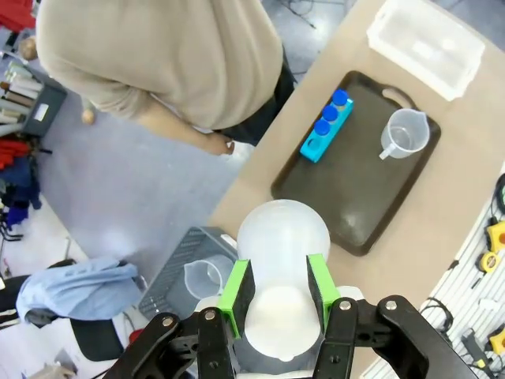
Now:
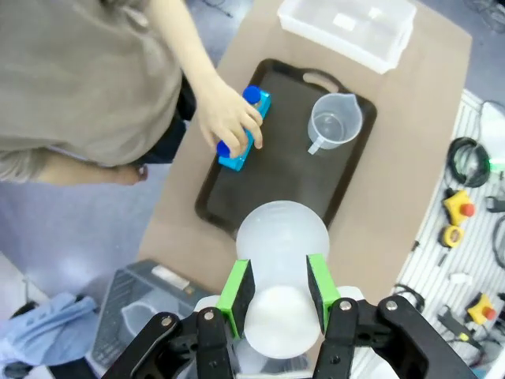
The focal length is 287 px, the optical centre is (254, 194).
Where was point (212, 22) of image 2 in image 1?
[297, 30]
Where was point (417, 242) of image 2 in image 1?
[456, 261]
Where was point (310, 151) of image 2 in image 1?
[381, 156]
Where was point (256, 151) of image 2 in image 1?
[334, 148]
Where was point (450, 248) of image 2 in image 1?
[485, 273]
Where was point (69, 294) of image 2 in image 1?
[112, 258]
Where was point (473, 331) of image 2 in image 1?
[491, 360]
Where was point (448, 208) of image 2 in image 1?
[489, 235]
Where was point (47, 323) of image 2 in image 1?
[86, 278]
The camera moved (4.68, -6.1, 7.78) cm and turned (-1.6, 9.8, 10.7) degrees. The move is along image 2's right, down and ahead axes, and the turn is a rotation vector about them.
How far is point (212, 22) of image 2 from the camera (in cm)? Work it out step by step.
Same point in image 1: (297, 30)
Lens distortion: too large to triangulate
Depth by eye ≈ 152.5 cm
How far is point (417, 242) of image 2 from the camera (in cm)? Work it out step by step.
Same point in image 1: (456, 261)
Lens distortion: too large to triangulate
Depth by eye ≈ 71.4 cm
